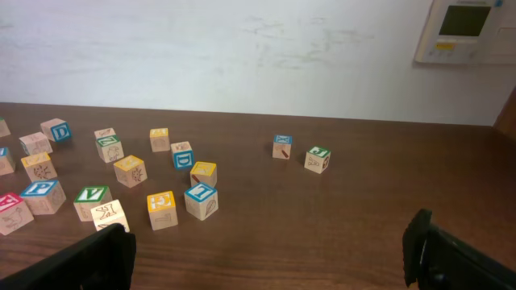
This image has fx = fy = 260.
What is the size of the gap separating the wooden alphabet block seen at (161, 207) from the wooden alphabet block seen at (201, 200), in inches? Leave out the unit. 0.5
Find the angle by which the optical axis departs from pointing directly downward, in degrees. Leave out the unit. 61
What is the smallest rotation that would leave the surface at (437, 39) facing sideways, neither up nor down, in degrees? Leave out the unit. 1
